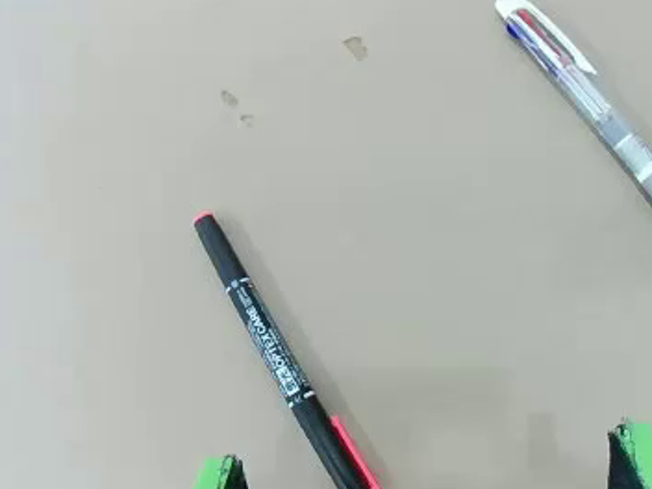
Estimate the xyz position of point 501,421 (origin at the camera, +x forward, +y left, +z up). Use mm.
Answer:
(233, -63, -64)

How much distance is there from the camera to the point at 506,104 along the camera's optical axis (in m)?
0.25

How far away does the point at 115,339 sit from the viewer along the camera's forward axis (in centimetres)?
28.2

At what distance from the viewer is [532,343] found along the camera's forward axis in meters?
0.23

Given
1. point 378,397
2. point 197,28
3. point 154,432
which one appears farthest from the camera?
point 197,28

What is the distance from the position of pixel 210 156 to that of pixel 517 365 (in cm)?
15.1

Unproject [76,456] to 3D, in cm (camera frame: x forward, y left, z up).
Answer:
(27.9, 11.4, -9.4)

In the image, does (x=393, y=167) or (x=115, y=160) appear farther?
(x=115, y=160)

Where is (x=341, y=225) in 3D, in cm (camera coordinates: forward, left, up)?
(26.1, -0.6, 0.8)

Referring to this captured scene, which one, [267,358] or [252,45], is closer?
[267,358]

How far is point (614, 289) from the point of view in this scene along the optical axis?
0.23m

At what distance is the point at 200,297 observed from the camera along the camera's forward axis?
273mm

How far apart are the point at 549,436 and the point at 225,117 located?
183mm

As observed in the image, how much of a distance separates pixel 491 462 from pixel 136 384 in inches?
5.90

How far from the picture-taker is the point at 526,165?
244 mm

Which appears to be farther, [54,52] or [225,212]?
[54,52]

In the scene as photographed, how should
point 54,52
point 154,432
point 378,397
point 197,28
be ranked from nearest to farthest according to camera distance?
point 378,397
point 154,432
point 197,28
point 54,52

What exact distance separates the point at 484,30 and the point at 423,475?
17.6cm

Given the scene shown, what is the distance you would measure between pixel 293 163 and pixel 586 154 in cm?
11.5

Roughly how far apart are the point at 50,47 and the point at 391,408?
0.24 meters

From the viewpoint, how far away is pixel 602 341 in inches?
8.93

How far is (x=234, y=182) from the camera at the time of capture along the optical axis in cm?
27.6

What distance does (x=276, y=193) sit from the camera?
0.27m
